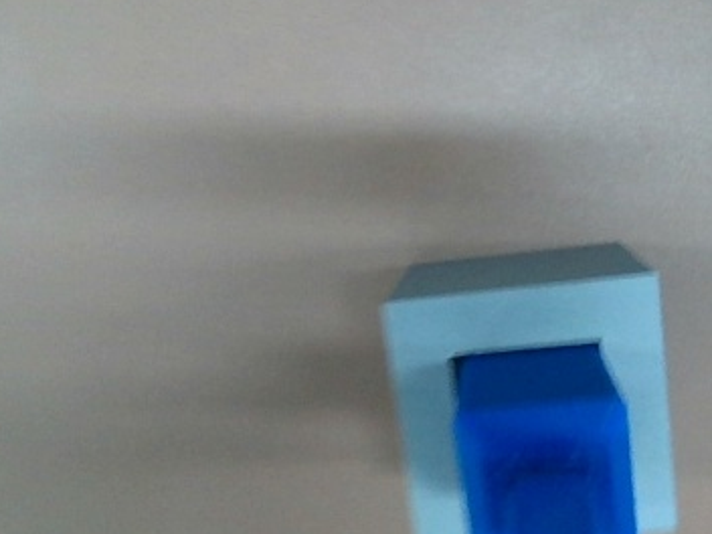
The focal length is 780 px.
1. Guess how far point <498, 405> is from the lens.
Estimated at 21.1 cm.
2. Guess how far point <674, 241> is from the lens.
Estimated at 31.1 cm.
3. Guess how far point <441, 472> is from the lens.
Estimated at 26.7 cm.
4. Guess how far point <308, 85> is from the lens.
Estimated at 33.1 cm.
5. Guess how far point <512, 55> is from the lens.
Estimated at 31.4 cm.
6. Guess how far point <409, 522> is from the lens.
Estimated at 35.1 cm.
